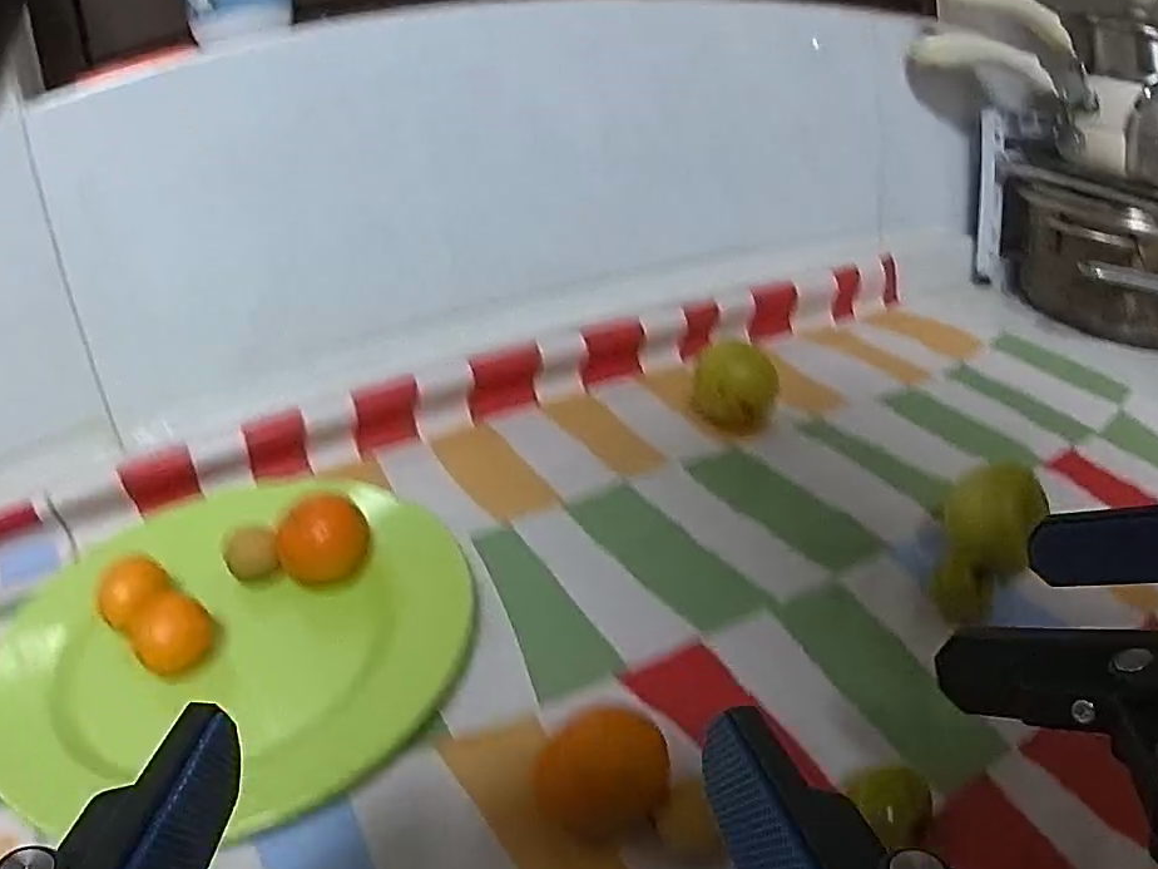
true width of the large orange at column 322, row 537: 41 mm
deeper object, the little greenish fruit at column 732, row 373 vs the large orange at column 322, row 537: the little greenish fruit
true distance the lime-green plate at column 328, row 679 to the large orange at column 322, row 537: 65 mm
